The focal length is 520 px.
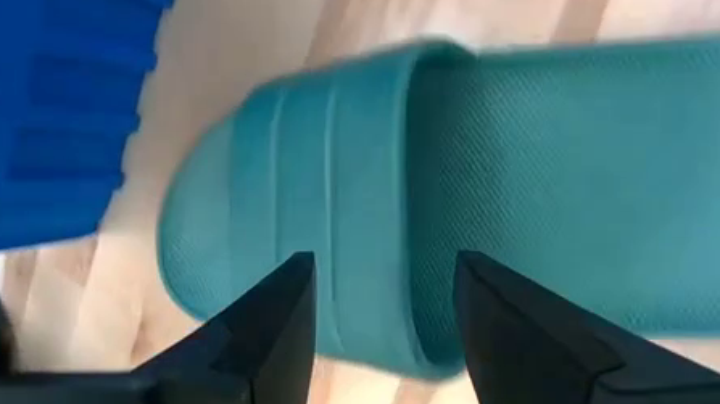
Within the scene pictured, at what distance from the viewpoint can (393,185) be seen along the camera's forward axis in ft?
0.450

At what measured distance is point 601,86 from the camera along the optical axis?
15.2 centimetres

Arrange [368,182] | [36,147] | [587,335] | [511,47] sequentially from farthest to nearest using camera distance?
[36,147]
[511,47]
[368,182]
[587,335]

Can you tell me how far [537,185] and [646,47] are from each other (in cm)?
4.9

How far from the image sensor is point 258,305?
0.254 feet

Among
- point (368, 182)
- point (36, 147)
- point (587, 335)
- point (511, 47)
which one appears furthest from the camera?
point (36, 147)

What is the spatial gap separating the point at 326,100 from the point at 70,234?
17.3 centimetres

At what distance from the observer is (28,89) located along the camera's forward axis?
19.5cm

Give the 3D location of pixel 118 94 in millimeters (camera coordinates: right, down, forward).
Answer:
(-113, -50, 236)

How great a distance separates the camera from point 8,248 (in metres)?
0.222

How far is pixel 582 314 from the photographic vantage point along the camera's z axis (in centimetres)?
7.6

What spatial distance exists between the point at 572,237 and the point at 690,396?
116mm

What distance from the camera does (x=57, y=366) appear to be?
29.8cm

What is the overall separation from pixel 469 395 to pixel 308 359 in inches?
4.85

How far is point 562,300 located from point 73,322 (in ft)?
0.945

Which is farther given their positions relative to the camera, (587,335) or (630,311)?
(630,311)

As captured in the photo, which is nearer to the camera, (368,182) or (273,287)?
(273,287)

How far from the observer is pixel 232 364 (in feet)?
0.198

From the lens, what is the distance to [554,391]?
0.224ft

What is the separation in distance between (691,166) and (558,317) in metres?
0.097

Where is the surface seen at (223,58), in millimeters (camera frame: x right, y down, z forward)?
(-62, -64, 230)

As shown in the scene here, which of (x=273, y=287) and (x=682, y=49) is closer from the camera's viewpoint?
(x=273, y=287)

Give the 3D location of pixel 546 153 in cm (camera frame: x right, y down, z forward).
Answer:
(5.5, -1.4, 15.7)
